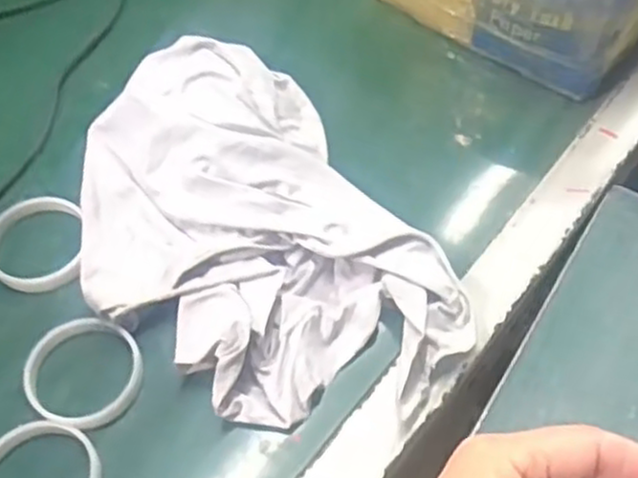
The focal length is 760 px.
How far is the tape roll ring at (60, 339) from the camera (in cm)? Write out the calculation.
Edge pixels: (22, 373), (143, 373)
True span: about 9.1 cm
Span in pixels = 143 - 22 = 121 px
Depth = focal length * true span / span in pixels = 760 * 9.1 / 121 = 57.2 cm
